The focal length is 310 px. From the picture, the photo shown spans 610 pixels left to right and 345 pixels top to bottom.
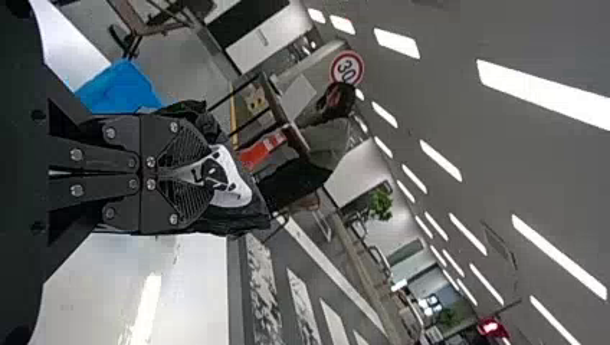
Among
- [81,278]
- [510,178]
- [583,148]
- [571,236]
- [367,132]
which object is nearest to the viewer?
[81,278]

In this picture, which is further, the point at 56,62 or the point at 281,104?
the point at 281,104

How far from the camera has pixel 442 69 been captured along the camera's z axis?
361.3cm

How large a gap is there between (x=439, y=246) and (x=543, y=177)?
4.707 meters

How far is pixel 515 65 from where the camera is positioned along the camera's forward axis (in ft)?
8.384

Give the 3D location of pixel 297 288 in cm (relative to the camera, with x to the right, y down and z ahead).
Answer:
(-12.8, 122.6, 326.2)

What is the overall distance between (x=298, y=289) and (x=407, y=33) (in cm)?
328.7

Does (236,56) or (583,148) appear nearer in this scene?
(583,148)

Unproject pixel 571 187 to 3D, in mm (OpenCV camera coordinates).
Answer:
(2376, 148, 2801)

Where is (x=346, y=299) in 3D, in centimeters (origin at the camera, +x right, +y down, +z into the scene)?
(57.2, 201.1, 486.7)

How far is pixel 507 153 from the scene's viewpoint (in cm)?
341.4

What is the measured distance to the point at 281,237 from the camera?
3.781 m

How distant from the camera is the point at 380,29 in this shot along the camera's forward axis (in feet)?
14.576

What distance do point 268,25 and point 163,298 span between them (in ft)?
23.743

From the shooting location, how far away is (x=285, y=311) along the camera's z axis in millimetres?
2693

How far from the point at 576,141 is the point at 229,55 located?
6261 mm

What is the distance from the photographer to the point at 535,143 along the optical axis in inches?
114.82

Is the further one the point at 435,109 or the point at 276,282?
the point at 435,109

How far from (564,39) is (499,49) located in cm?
60.4

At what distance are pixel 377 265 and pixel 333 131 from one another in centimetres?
577.4

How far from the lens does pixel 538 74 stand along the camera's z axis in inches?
92.04

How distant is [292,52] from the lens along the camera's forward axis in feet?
23.296

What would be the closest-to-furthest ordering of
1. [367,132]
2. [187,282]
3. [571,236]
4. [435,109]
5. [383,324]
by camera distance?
[187,282]
[571,236]
[435,109]
[383,324]
[367,132]
